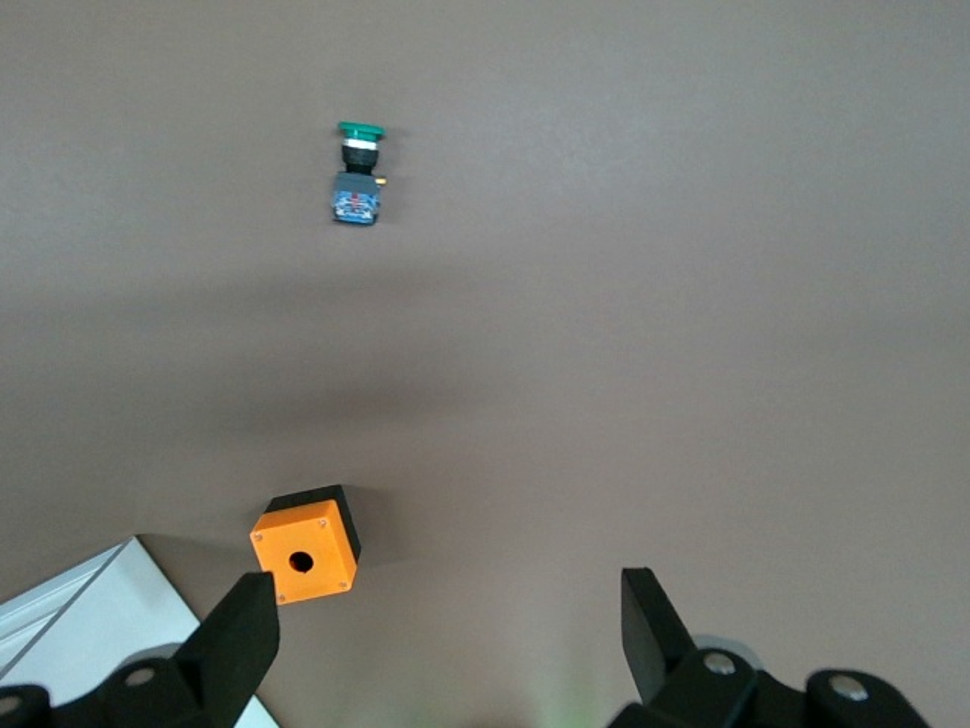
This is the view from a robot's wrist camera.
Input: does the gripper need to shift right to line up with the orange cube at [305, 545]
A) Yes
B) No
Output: B
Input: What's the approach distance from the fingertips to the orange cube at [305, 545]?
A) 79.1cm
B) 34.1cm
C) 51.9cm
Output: B
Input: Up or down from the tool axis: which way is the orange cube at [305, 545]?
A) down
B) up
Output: A
